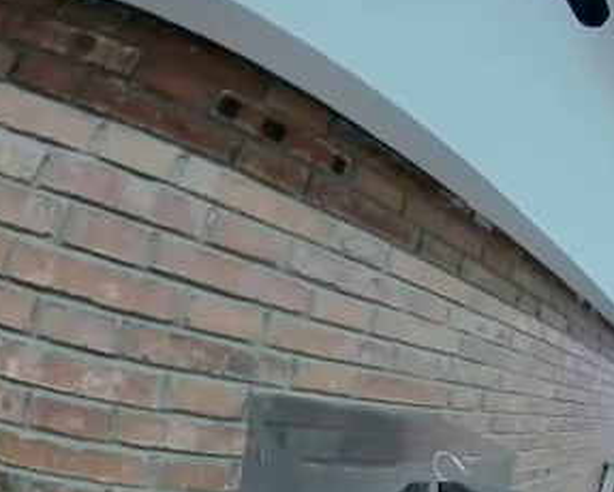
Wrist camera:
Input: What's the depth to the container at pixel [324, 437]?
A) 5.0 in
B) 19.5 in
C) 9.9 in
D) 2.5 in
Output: B)
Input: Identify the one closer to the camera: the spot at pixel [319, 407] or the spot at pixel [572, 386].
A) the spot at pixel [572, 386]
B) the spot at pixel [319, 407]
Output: B)
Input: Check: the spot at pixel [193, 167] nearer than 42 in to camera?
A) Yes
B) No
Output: A)
